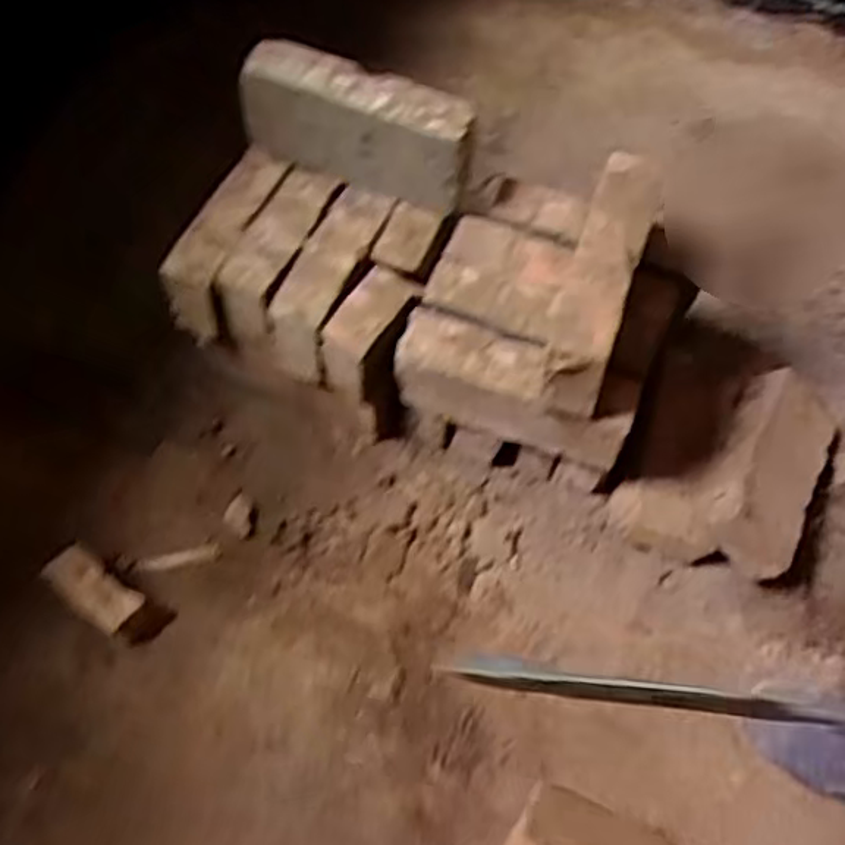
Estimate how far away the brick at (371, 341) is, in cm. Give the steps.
Endpoints: (394, 271), (364, 432)
Actual size ≈ 17.8 cm
Size in pixels = sqrt((394 - 364)^2 + (432 - 271)^2) = 164 px
Focal length ≈ 870 px
Distance from the camera = focal length * actual size / size in pixels = 870 * 17.8 / 164 = 94.4 cm
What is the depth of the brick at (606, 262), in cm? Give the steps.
Endpoints: (642, 157), (559, 411)
Actual size ≈ 25.3 cm
Size in pixels = sqrt((642 - 559)^2 + (411 - 157)^2) = 267 px
Distance from the camera = focal length * actual size / size in pixels = 870 * 25.3 / 267 = 82.4 cm
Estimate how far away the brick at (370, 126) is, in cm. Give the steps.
Endpoints: (238, 86), (467, 161)
Actual size ≈ 24.6 cm
Size in pixels = sqrt((467 - 238)^2 + (161 - 86)^2) = 241 px
Distance from the camera = focal length * actual size / size in pixels = 870 * 24.6 / 241 = 88.8 cm
